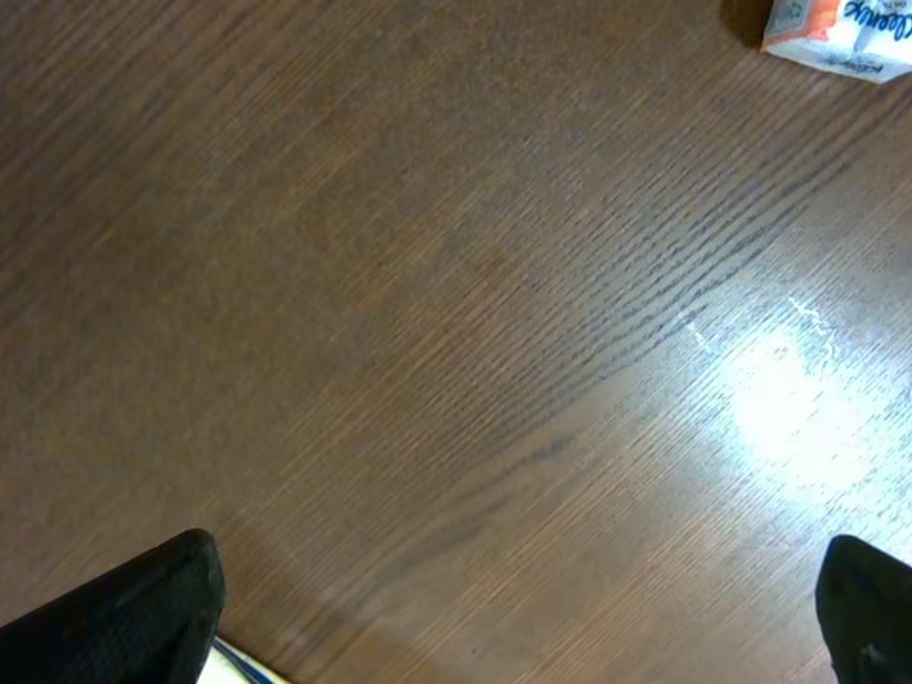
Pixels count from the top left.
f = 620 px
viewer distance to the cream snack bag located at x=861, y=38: 20.3 cm
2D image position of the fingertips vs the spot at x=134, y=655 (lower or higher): higher
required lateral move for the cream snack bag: right
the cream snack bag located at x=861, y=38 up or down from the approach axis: up
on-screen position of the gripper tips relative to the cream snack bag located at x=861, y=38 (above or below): below
